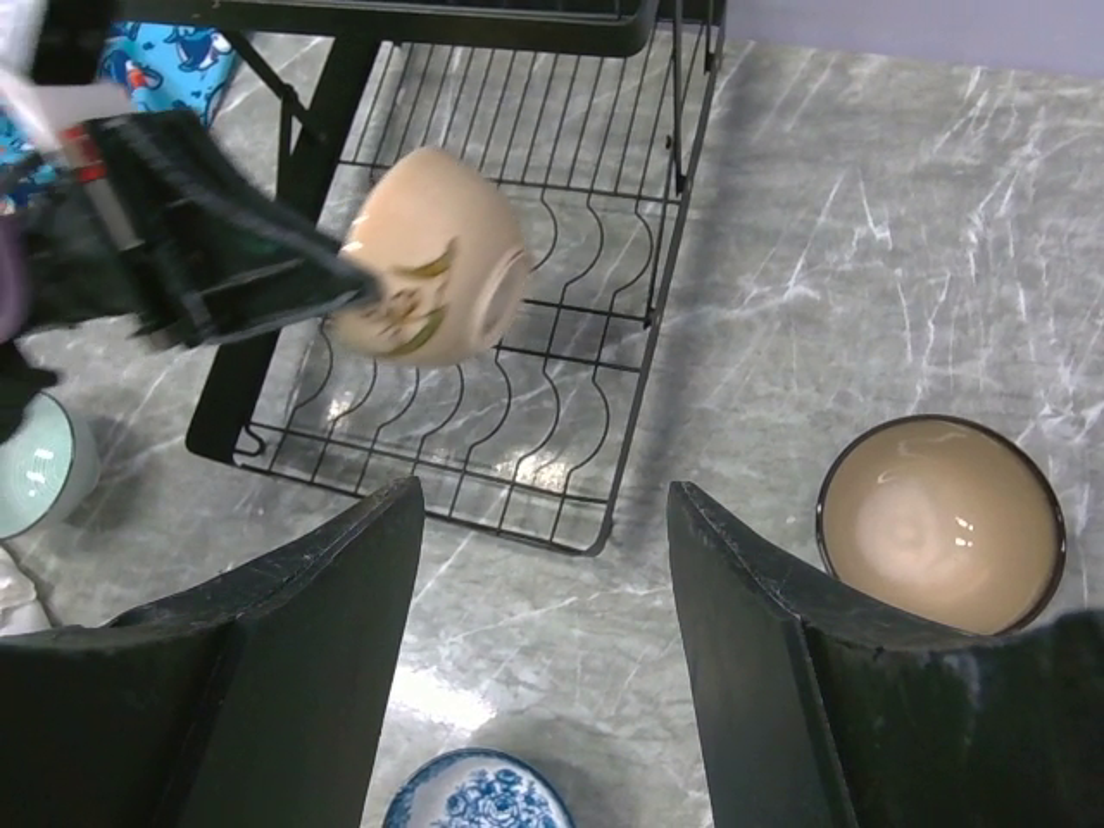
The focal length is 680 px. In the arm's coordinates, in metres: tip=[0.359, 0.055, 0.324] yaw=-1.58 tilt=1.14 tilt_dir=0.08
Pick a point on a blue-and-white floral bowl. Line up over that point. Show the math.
Blue-and-white floral bowl: pixel (473, 785)
Where the gripper would land: (652, 556)
Gap right in the picture: about -0.114 m
Gap up in the picture: about -0.140 m
Picture right, in the arm's axes = (cos(yaw), sin(yaw)) = (cos(-1.58), sin(-1.58)) = (-0.009, -1.000)
Picture up, in the arm's axes = (-sin(yaw), cos(yaw)) = (1.000, -0.009)
Move = gap right * picture right + gap up * picture up = -0.114 * (-0.009, -1.000) + (-0.140) * (1.000, -0.009) = (-0.139, 0.115) m
Target = tip + move = (0.359, 0.055) + (-0.139, 0.115) = (0.220, 0.170) m
Distance to move = sqrt((-0.139)^2 + 0.115^2) = 0.180 m
Lined up already (within 0.02 m)? 0.180 >= 0.02, so no
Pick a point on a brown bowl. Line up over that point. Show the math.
Brown bowl: pixel (940, 521)
Where the gripper would land: (652, 556)
Gap right in the picture: about 0.175 m
Gap up in the picture: about 0.018 m
Picture right, in the arm's axes = (cos(yaw), sin(yaw)) = (cos(-1.58), sin(-1.58)) = (-0.009, -1.000)
Picture up, in the arm's axes = (-sin(yaw), cos(yaw)) = (1.000, -0.009)
Move = gap right * picture right + gap up * picture up = 0.175 * (-0.009, -1.000) + 0.018 * (1.000, -0.009) = (0.016, -0.175) m
Target = tip + move = (0.359, 0.055) + (0.016, -0.175) = (0.375, -0.120) m
Distance to move = sqrt(0.016^2 + (-0.175)^2) = 0.176 m
Lined up already (within 0.02 m)? 0.176 >= 0.02, so no
